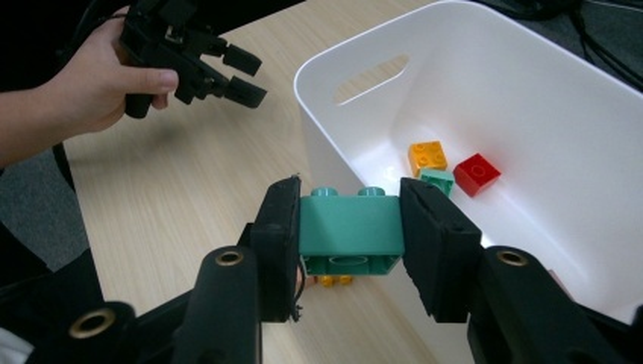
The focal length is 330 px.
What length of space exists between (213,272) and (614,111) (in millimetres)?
281

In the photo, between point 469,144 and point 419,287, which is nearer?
point 419,287

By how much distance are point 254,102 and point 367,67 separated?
125mm

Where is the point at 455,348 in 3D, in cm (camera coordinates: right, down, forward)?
(8.3, 10.3, 20.2)

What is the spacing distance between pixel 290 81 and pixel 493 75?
251 millimetres

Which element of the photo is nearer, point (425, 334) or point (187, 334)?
point (187, 334)

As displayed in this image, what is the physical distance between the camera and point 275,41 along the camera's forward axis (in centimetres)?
48.8

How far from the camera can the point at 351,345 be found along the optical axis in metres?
0.273

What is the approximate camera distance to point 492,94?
11.67 inches

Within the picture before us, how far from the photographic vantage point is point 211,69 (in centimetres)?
31.4

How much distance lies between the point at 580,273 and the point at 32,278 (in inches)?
23.44

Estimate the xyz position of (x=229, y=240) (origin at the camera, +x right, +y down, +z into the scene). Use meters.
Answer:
(-0.090, 0.058, 0.327)

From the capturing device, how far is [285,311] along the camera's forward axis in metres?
0.078

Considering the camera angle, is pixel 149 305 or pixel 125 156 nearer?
pixel 149 305

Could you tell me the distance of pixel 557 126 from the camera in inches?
10.29

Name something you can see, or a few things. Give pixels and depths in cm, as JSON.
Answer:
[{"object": "white plastic bin", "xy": [533, 114], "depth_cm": 27.4}]

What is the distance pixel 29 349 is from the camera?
0.302 meters

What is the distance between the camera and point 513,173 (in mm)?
319
